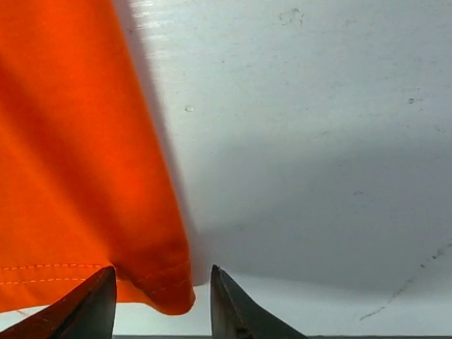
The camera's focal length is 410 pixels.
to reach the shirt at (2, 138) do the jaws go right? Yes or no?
No.

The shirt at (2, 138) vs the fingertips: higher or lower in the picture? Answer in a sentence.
The shirt at (2, 138) is higher in the picture.

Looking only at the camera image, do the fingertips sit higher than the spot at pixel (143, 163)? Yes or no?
No.

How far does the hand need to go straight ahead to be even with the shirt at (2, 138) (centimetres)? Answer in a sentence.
The approach-axis offset between the TCP and the shirt at (2, 138) is 3.1 centimeters.

